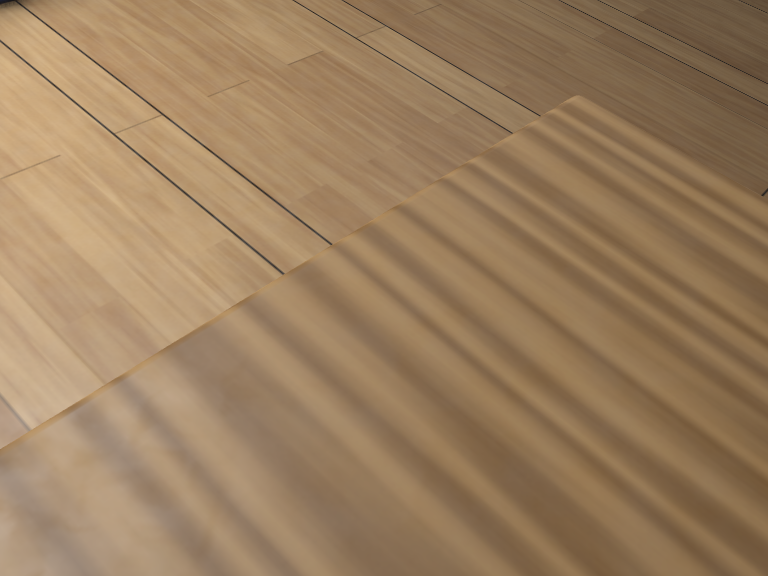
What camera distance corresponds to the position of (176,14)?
2.18 m

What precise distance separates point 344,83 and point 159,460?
1788 millimetres

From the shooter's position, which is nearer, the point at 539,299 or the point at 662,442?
the point at 662,442

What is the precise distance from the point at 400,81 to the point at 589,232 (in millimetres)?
1620

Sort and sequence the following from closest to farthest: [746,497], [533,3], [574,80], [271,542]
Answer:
[271,542] → [746,497] → [574,80] → [533,3]

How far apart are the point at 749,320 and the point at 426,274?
245 mm

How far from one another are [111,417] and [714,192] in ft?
1.75

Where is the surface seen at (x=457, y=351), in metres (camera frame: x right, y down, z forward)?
(0.049, 0.042, 0.486)

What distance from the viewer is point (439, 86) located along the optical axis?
212.4cm

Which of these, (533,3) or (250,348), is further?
(533,3)

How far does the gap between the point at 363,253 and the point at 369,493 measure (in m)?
0.19

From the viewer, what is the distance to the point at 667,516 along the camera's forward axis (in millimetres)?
425

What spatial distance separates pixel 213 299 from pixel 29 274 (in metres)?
0.36

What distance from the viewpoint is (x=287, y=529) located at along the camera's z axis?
0.39 meters

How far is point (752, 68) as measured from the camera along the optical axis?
98.44 inches

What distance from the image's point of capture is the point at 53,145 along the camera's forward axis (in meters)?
1.70

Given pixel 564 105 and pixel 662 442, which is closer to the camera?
pixel 662 442

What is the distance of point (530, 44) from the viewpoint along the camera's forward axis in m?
2.38

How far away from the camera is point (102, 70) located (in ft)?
6.34

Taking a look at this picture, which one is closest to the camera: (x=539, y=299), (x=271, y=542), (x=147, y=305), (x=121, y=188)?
(x=271, y=542)

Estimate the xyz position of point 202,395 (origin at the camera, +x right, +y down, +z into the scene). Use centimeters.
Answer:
(-10.7, 6.4, 43.4)

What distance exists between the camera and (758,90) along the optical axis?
7.865ft

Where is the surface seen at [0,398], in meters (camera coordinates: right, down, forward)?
(-0.646, 0.186, 1.237)
